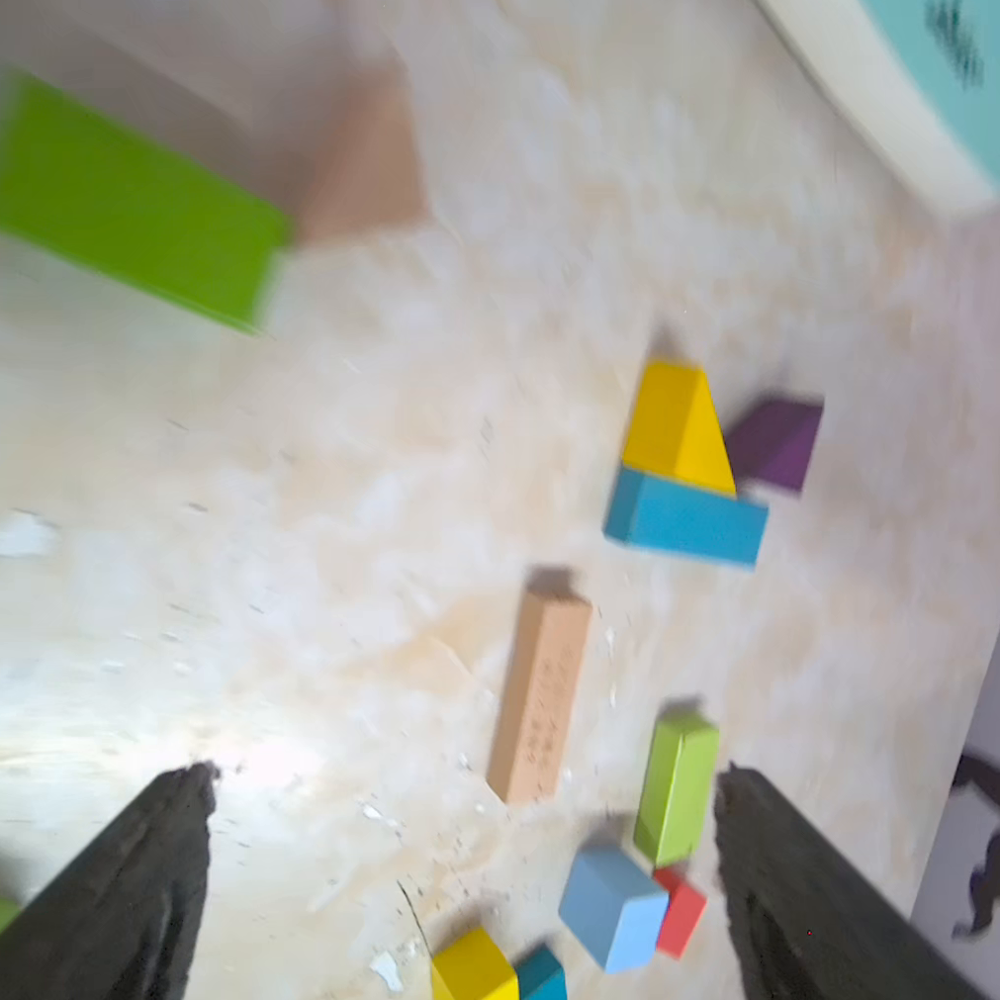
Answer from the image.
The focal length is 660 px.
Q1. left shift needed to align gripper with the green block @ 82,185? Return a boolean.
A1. true

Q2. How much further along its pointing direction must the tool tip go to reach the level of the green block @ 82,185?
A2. 8.1 cm or so.

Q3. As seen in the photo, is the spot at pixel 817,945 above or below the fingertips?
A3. The spot at pixel 817,945 appears below the fingertips in the photo.

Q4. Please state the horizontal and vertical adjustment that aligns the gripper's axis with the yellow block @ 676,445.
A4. You'd move 8.8 cm to the right and 3.0 cm down.

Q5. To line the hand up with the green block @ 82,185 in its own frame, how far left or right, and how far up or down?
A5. To center the green block @ 82,185 on the tool axis, the gripper moves 7.6 cm to the left and 7.0 cm up.

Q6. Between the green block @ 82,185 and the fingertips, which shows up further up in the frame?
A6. In the frame, the green block @ 82,185 appears further up.

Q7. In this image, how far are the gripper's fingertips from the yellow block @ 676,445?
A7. Around 18.8 cm, I'd say.

